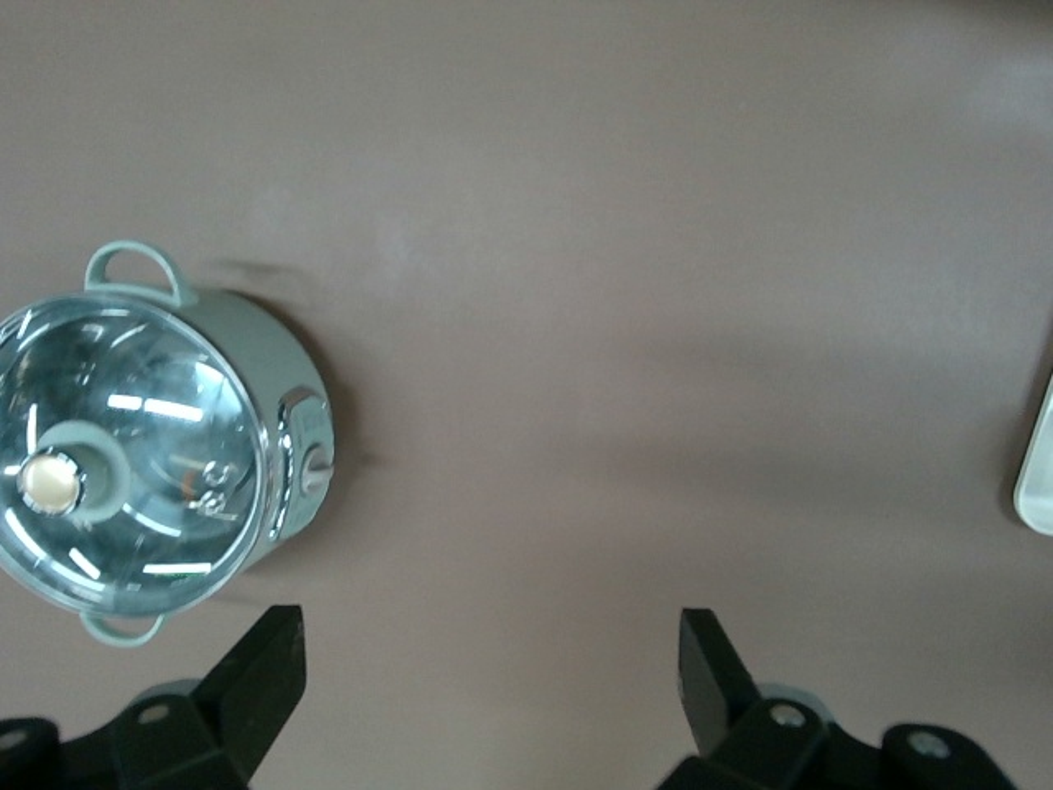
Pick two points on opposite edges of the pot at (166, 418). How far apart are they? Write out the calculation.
Physical size: about 23.3 cm
Opposite edges: (36, 303), (239, 572)
Size in pixels = sqrt((239 - 36)^2 + (572 - 303)^2) = 337 px
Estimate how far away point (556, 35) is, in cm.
51.6
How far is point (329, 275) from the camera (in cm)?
55.9
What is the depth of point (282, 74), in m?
0.535
